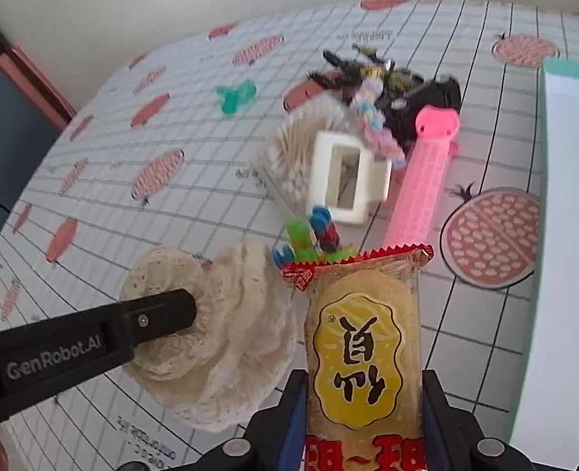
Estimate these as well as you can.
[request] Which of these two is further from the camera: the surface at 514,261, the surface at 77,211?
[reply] The farther one is the surface at 77,211.
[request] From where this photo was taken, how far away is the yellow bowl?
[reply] I can't find the yellow bowl in this picture.
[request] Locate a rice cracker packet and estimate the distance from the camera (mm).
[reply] 364,359, 102 mm
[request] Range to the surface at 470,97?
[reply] It's 242 mm away.
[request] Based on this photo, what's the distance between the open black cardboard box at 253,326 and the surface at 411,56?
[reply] No open black cardboard box in view, so I can't say.
